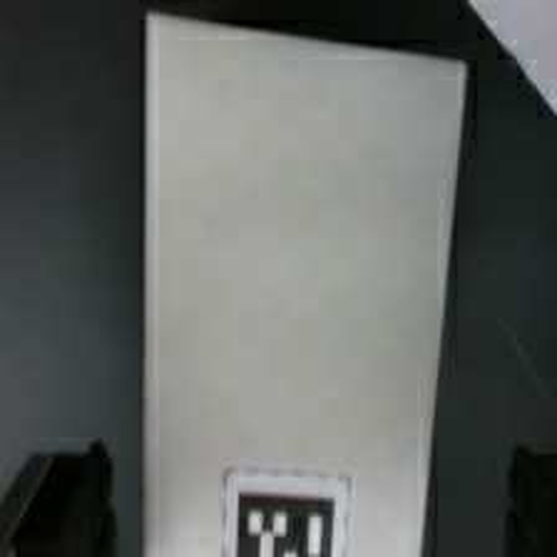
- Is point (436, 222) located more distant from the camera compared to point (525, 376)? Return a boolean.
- False
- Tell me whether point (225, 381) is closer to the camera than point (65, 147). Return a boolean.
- True
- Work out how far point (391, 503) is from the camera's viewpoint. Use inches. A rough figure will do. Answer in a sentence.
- It's roughly 3 inches from the lens.
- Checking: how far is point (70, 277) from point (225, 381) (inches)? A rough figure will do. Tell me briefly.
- Roughly 2 inches.
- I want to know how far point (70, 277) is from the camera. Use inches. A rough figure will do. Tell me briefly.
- 4 inches, roughly.
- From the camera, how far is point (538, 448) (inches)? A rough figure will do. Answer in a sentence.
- I'd say 5 inches.
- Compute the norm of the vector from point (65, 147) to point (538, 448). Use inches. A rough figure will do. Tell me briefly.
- Just about 6 inches.
